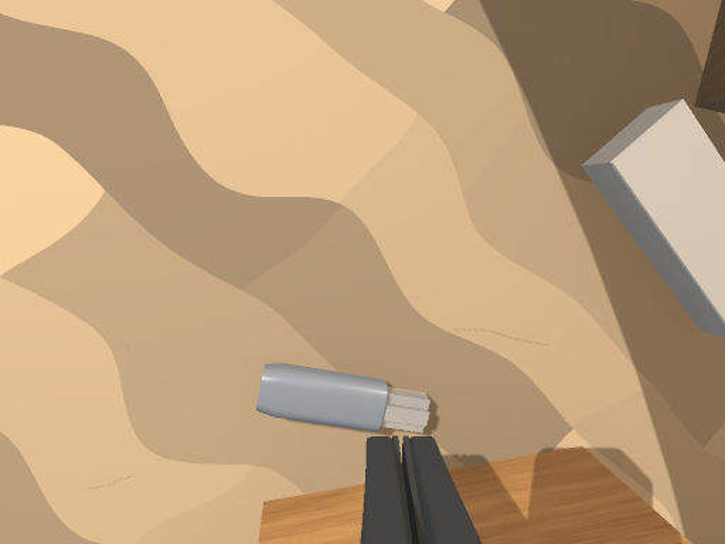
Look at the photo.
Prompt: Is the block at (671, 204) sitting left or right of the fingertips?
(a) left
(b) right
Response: b

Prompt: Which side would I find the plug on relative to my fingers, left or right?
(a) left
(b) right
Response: a

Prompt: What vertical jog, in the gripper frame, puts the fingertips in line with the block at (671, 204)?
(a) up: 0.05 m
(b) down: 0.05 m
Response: a

